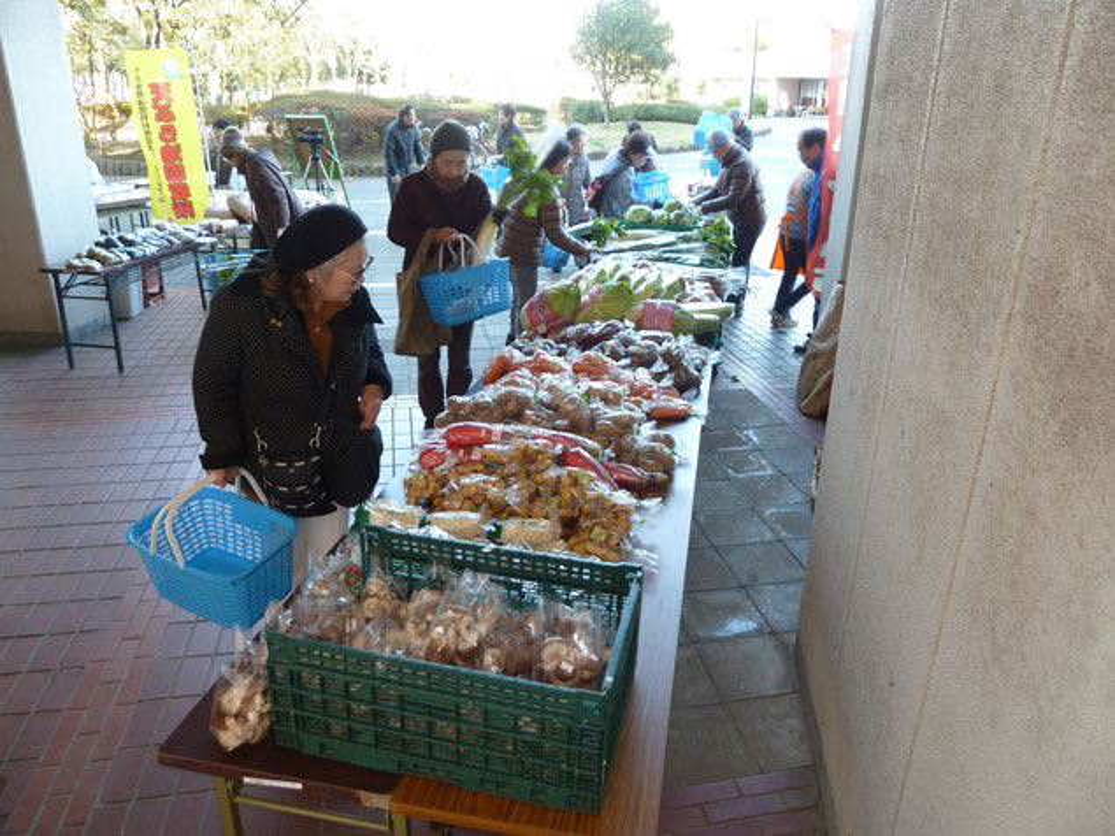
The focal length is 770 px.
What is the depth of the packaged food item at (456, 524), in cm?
263.1
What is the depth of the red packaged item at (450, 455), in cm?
306.4
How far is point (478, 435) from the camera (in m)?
3.145
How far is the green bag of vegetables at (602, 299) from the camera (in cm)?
514.1
